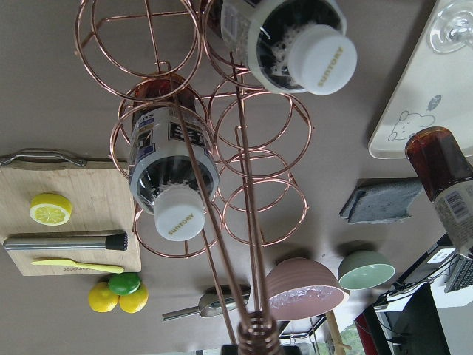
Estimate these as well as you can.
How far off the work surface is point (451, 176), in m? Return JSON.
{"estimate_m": 0.134}
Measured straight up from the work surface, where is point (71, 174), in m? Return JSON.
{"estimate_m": 0.016}
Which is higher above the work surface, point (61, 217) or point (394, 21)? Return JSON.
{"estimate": "point (61, 217)"}
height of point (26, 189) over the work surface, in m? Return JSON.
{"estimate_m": 0.017}
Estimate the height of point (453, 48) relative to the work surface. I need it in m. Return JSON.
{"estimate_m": 0.000}
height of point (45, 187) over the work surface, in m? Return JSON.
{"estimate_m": 0.017}
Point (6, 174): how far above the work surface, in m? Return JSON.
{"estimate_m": 0.016}
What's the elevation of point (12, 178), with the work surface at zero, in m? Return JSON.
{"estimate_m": 0.017}
